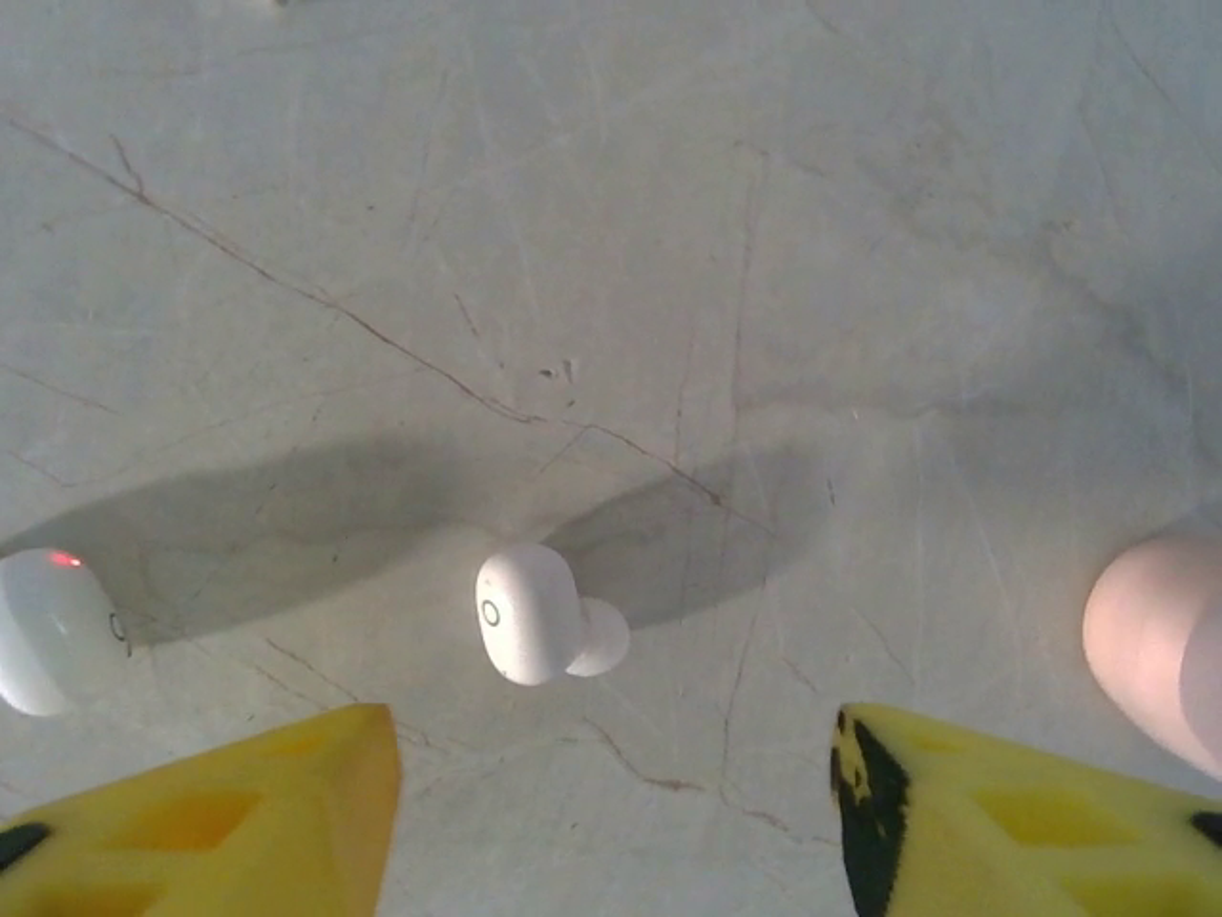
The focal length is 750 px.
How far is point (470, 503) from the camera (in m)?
0.118
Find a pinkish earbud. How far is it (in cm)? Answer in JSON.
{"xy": [1161, 650], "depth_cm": 14.2}
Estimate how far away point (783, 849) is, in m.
0.149
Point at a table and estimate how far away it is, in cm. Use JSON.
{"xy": [764, 230], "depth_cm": 12.5}
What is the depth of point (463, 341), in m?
0.113
